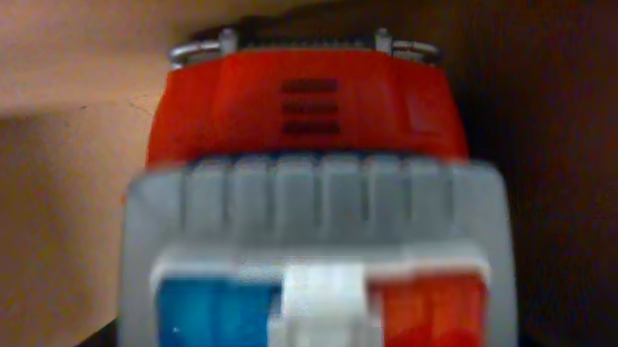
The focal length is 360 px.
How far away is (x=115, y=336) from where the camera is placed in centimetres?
6.5

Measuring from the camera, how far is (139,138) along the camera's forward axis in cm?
12.0

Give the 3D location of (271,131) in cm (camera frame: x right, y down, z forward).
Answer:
(-0.7, -0.7, 6.5)

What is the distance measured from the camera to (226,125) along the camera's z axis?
0.214 ft

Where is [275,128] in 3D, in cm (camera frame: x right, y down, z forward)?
(-0.6, -0.8, 6.5)

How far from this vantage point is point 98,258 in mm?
124

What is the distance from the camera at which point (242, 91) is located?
0.066 meters

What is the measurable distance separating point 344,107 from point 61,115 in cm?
10.2

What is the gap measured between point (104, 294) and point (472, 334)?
4.75 inches

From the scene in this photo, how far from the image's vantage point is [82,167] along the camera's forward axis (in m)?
0.120

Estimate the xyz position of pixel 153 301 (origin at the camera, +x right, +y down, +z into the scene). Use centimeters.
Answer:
(-2.4, 2.0, 5.6)

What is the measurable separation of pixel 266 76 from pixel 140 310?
0.146ft

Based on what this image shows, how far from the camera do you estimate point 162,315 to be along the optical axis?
56 mm

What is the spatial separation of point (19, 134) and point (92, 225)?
0.037 m

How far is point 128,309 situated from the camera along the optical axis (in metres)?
0.056

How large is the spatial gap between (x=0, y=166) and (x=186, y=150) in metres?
0.092

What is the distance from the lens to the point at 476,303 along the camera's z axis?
0.058 m
